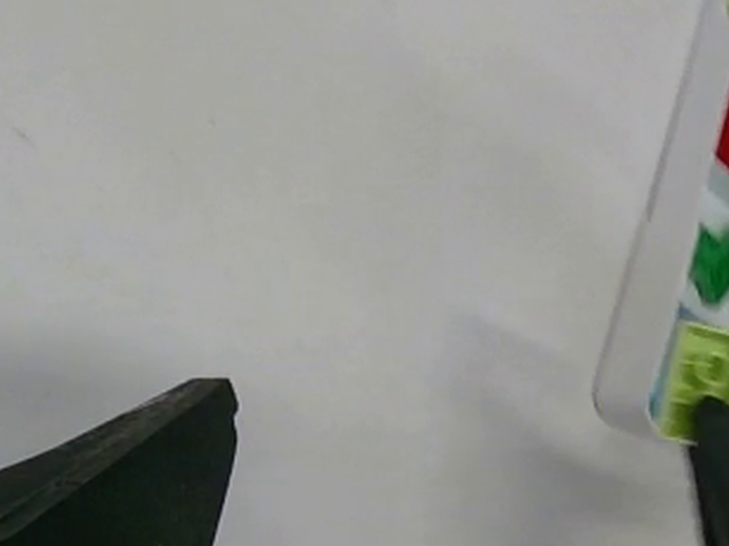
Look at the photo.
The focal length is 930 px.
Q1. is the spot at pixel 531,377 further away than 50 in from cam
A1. no

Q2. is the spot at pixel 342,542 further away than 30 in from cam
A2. no

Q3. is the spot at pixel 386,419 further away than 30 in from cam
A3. no

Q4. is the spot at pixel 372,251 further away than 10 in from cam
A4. yes

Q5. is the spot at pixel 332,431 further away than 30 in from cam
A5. no

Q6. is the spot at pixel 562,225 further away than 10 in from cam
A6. yes

